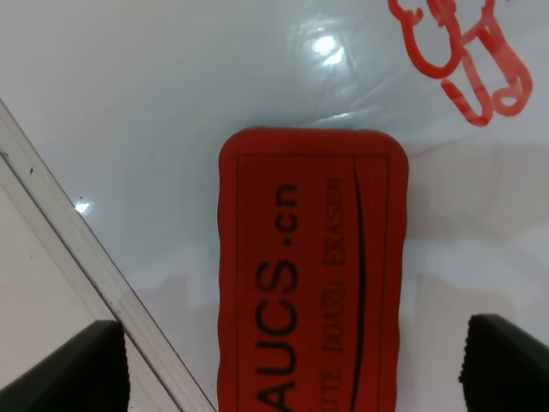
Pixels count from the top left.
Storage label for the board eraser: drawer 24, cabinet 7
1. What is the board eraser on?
A whiteboard
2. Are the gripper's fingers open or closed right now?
Open
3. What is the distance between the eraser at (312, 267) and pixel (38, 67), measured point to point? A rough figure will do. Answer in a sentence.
The 3D distance between the eraser at (312, 267) and pixel (38, 67) comes to 11 cm.
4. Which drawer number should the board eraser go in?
Drawer 24
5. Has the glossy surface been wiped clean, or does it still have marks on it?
Still has red marks
